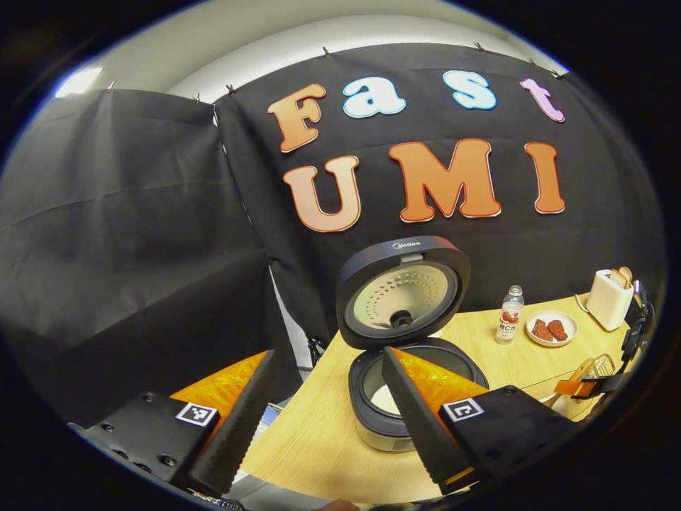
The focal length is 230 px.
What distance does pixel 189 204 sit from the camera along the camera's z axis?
2.298 ft

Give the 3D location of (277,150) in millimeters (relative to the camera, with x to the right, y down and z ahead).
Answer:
(-274, -540, 898)

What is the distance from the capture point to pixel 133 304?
42.0cm

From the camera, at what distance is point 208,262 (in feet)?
2.400

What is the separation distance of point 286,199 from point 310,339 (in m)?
0.869

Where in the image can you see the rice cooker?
[380,433]

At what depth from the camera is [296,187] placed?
0.917 m

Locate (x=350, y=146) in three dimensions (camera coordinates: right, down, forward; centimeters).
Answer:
(4.6, -46.3, 76.3)

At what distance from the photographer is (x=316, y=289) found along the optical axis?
3.741 ft

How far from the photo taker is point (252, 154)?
0.953m

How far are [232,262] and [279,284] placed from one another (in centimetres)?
32.0

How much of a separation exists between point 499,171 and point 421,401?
2.590ft

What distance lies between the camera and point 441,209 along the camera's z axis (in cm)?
68.6

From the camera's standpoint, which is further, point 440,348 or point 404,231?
point 404,231

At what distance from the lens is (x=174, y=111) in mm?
632

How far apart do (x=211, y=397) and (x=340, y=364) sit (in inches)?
24.42

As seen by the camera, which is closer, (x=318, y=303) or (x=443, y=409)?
(x=443, y=409)

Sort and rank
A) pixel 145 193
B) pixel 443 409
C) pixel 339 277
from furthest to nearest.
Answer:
pixel 145 193 → pixel 339 277 → pixel 443 409
